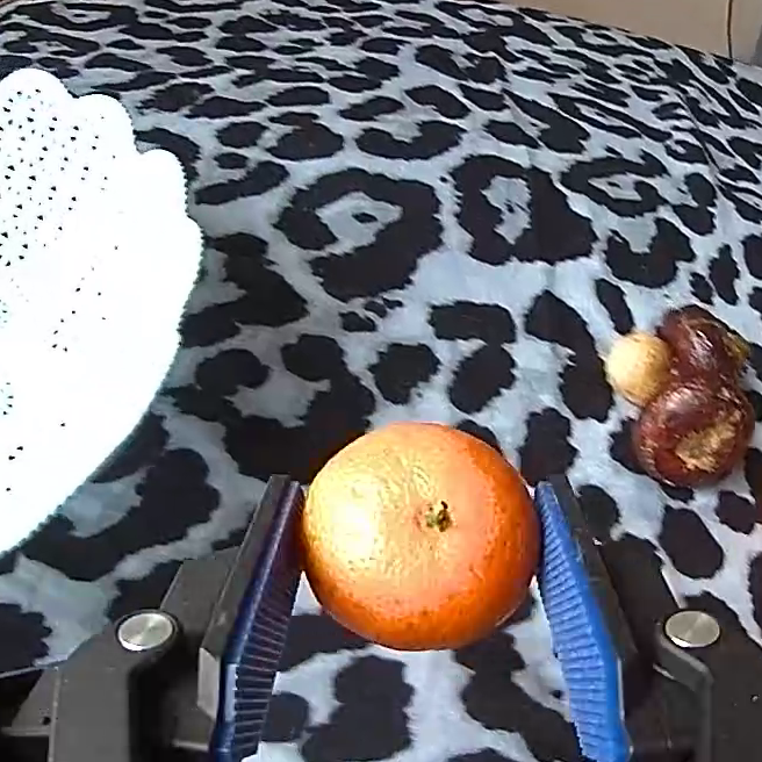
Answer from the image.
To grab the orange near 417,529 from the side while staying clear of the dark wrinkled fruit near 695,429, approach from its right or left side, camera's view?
left
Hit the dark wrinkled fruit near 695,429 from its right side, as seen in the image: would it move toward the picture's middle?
yes
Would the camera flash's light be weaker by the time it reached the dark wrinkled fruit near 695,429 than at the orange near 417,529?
yes
